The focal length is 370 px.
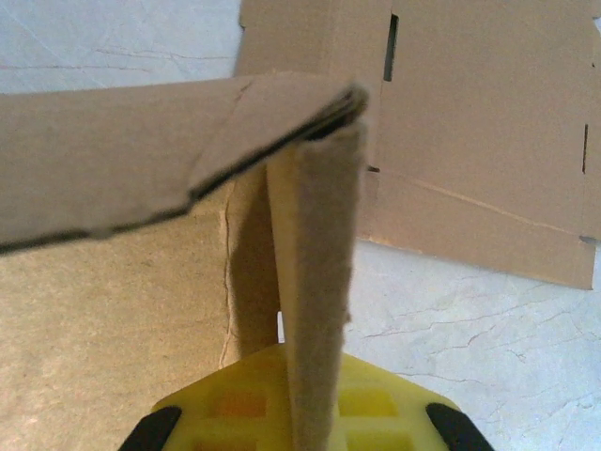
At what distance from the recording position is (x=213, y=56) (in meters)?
0.166

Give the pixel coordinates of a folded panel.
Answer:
[141, 160]

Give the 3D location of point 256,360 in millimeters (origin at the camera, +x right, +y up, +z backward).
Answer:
(-9, -30, -82)

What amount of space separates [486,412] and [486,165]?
15.8cm

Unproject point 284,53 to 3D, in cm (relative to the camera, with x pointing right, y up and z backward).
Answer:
(-0.6, 8.0, -16.9)

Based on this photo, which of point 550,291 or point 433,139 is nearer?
point 433,139

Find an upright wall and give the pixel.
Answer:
(315, 282)

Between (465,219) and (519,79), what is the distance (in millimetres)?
115

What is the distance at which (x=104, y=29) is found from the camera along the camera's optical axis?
0.482ft

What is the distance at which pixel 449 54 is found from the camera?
8.72 inches

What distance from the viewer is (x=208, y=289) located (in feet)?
0.449

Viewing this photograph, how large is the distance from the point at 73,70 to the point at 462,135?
0.204m

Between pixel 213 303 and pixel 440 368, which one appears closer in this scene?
pixel 213 303

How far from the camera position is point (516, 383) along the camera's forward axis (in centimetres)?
24.9

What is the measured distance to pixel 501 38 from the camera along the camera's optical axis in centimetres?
24.7

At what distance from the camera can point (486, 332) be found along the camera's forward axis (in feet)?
0.782

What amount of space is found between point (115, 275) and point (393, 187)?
13.9cm

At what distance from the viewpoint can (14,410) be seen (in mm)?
123
